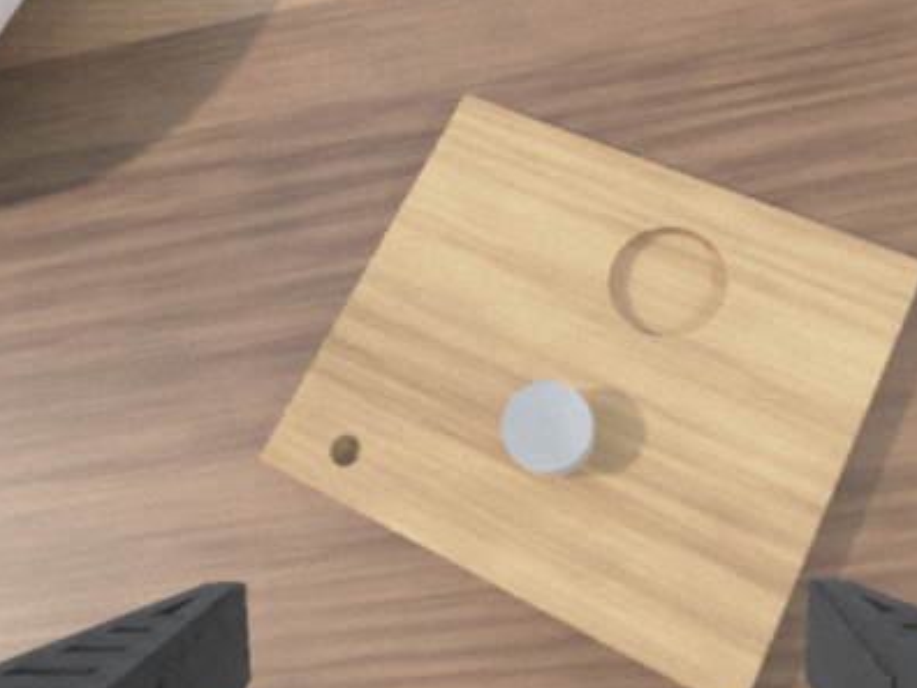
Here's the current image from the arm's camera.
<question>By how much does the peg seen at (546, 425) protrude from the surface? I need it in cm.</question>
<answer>~1.0 cm</answer>
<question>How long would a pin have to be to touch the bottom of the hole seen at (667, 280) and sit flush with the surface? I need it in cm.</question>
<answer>~0.4 cm</answer>
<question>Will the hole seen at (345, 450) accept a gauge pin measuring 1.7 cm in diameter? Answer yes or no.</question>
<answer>No</answer>
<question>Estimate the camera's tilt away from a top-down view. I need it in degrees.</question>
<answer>~22°</answer>
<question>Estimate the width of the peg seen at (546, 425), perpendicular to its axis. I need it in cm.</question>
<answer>~2.1 cm</answer>
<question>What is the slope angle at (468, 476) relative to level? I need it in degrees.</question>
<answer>~0°</answer>
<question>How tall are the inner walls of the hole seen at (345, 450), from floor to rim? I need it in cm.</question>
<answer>~0.5 cm</answer>
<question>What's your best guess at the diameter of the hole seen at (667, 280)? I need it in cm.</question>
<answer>~3.0 cm</answer>
